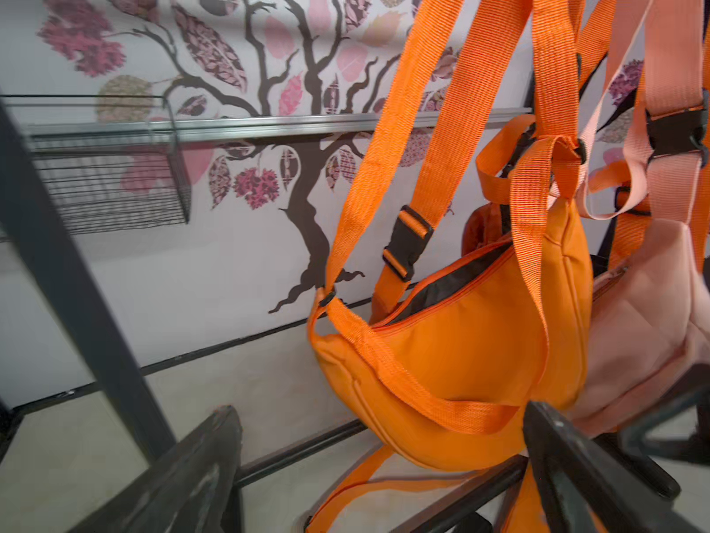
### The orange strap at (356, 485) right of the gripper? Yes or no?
no

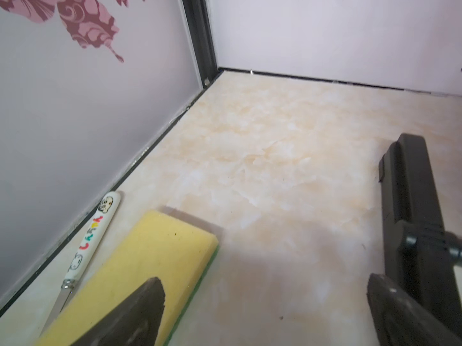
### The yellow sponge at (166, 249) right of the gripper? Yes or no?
no

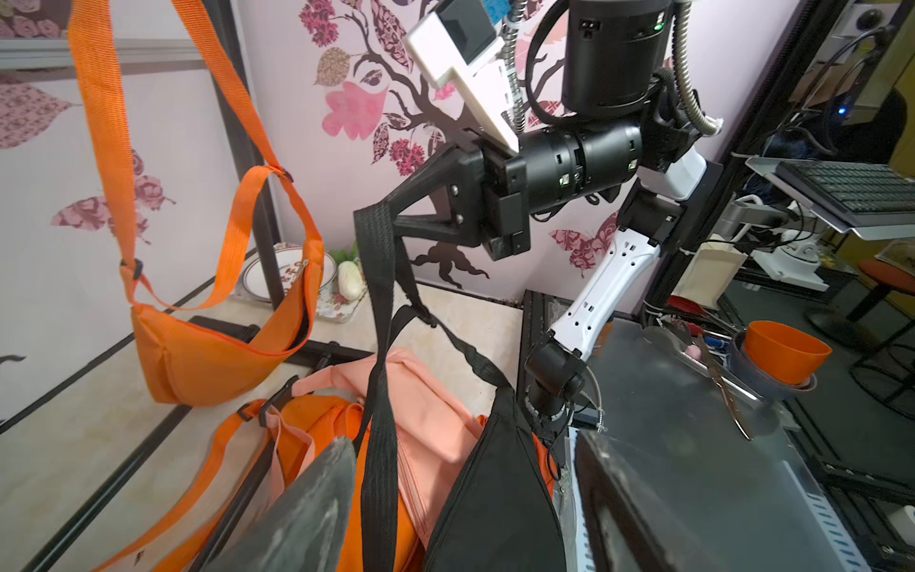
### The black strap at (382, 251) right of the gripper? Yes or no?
no

